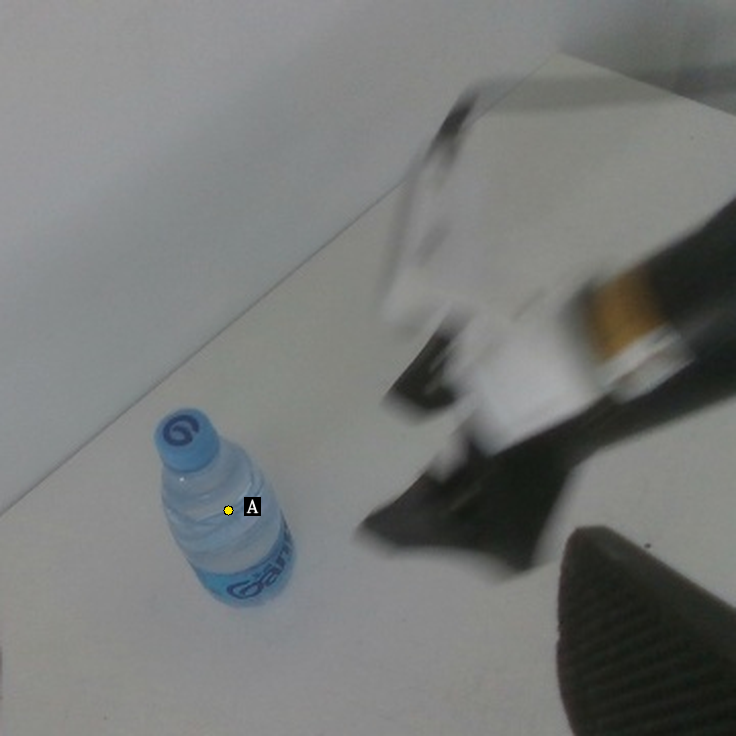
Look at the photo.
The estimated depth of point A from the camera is 20 inches.
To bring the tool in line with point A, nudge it left.
